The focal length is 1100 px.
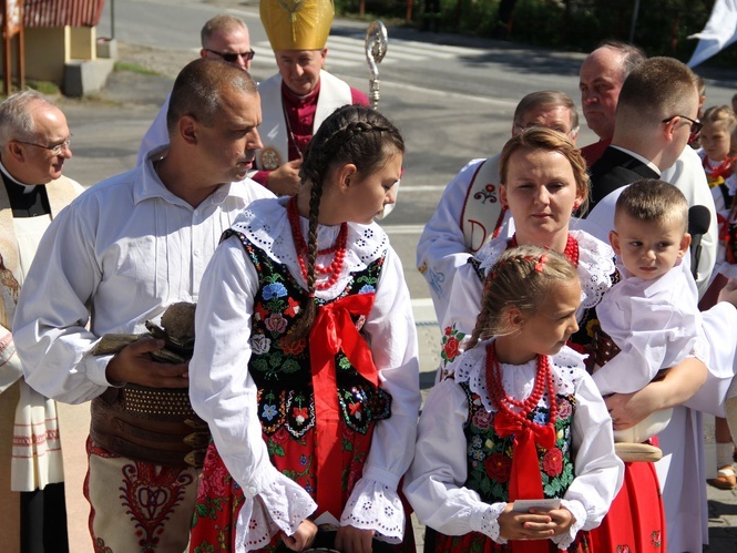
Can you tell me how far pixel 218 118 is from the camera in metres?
3.31

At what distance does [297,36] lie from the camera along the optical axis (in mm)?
5108

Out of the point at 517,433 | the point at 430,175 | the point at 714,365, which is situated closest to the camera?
the point at 517,433

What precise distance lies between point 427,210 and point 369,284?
9342mm

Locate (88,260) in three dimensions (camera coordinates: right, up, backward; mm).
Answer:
(-858, 47, -3378)

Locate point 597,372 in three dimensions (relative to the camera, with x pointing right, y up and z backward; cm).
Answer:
(71, -30, -337)

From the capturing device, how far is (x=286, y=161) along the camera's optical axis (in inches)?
207

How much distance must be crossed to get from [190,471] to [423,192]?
10130 mm

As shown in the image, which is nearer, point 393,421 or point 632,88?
point 393,421

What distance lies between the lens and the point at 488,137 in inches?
672

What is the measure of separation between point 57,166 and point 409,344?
174 cm

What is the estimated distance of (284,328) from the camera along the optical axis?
9.70 feet

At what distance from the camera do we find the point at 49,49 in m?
18.4

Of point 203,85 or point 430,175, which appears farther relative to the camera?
point 430,175

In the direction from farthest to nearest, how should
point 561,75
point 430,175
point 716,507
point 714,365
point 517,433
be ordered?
point 561,75 > point 430,175 > point 716,507 > point 714,365 > point 517,433

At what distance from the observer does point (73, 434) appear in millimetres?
4348

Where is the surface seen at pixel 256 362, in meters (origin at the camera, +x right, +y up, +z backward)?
(-0.30, -0.23, -2.98)

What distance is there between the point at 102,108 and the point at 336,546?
15.8 meters

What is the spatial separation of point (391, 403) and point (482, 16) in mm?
26970

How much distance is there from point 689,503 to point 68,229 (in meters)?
2.35

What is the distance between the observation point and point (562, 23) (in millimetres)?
27485

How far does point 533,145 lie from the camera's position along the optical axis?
130 inches
